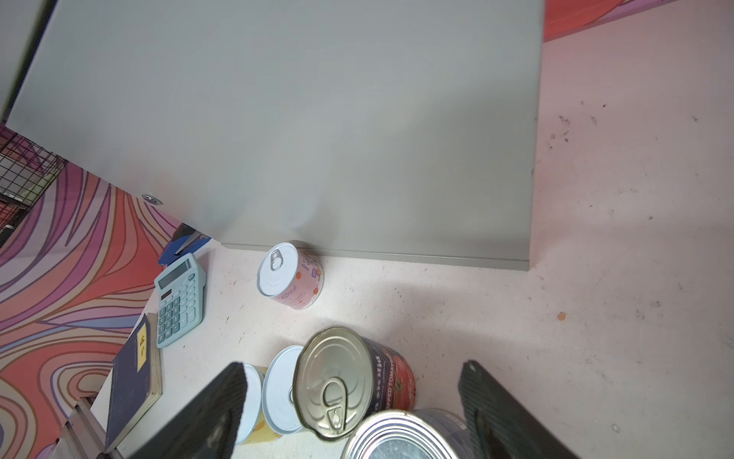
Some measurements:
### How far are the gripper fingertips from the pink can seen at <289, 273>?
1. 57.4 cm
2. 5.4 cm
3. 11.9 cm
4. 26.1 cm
4

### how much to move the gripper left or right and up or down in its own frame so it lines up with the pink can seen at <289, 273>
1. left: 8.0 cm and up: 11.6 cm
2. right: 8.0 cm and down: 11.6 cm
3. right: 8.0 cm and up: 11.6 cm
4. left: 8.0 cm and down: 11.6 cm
4

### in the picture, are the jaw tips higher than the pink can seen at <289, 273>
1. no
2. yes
1

